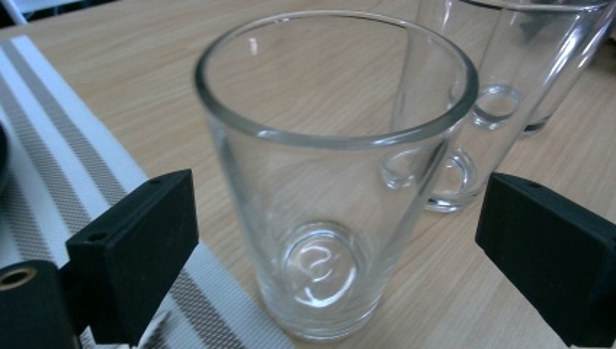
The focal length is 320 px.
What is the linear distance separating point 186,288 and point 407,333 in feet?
0.333

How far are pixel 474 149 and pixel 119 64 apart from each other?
0.309m

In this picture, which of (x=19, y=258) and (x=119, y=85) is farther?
(x=119, y=85)

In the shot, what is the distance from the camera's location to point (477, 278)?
0.151 metres

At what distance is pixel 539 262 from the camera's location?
7.4 centimetres

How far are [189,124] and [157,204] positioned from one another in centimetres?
17.2

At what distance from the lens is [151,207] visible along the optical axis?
73 mm

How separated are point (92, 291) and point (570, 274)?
97 millimetres

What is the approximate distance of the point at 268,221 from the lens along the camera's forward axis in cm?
7.9

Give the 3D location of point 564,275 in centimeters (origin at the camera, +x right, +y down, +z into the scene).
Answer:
(5.6, 2.2, 6.8)

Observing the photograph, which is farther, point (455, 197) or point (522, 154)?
point (522, 154)

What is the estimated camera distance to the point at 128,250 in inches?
2.53

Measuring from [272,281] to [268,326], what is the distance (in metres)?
0.043

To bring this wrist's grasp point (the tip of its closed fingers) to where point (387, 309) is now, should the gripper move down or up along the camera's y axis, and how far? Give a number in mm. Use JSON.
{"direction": "down", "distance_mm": 53}

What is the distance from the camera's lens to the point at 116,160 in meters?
0.206

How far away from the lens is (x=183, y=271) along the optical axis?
0.154m

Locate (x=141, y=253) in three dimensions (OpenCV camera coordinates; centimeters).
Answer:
(-3.7, 1.7, 6.9)

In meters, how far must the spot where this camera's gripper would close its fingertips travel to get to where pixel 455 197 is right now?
0.093

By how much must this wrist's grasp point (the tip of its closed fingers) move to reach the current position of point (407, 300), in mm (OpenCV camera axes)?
(36, 50, 31)

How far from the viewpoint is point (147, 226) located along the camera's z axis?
7.1 cm

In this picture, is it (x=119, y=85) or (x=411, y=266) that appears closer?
(x=411, y=266)

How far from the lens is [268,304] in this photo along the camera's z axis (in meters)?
0.131

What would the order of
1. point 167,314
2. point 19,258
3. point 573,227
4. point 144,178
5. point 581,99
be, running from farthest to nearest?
1. point 581,99
2. point 144,178
3. point 19,258
4. point 167,314
5. point 573,227

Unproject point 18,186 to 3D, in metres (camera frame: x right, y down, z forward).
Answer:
(-0.178, 0.007, 0.192)

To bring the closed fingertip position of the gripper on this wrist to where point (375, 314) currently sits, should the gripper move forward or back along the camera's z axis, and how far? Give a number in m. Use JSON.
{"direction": "forward", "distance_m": 0.026}

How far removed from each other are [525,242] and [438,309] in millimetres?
77

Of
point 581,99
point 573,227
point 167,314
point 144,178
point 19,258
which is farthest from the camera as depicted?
point 581,99
